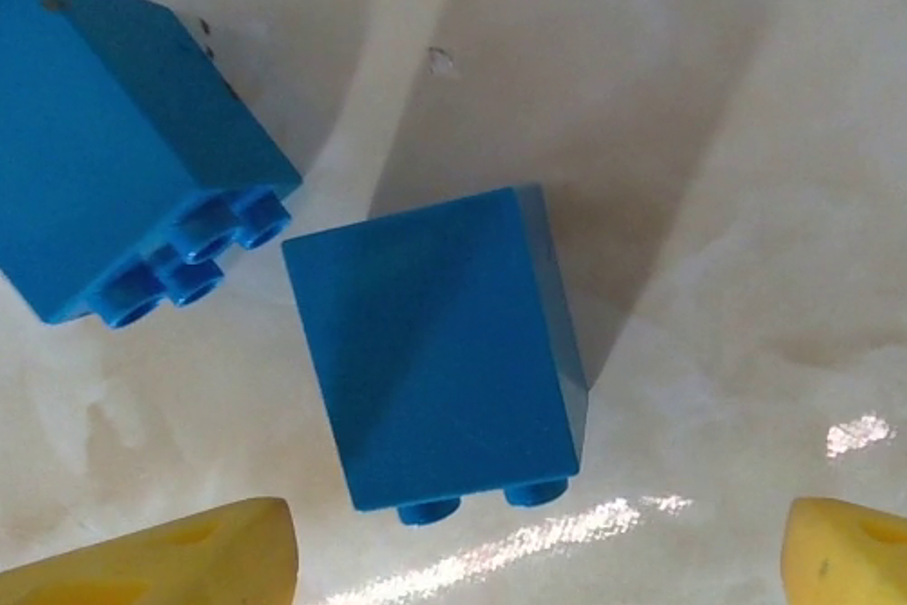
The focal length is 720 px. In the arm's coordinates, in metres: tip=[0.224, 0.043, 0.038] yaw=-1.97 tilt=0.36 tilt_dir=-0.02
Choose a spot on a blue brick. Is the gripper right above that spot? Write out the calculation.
Blue brick: pixel (448, 348)
Where the gripper would land: (550, 497)
Offset right in the image ≈ -0.011 m
Offset up in the image ≈ 0.024 m
Image right, in the arm's axes = (cos(yaw), sin(yaw)) = (cos(-1.97), sin(-1.97)) = (-0.389, -0.921)
Image up, in the arm's axes = (-sin(yaw), cos(yaw)) = (0.921, -0.389)
Move = offset right * image right + offset up * image up = -0.011 * (-0.389, -0.921) + 0.024 * (0.921, -0.389) = (0.026, 0.001) m
Goal = tip + move = (0.224, 0.043) + (0.026, 0.001) = (0.250, 0.044) m
Distance to move = sqrt(0.026^2 + 0.001^2) = 0.026 m
Lined up (within 0.02 m)? 0.026 >= 0.02, so no
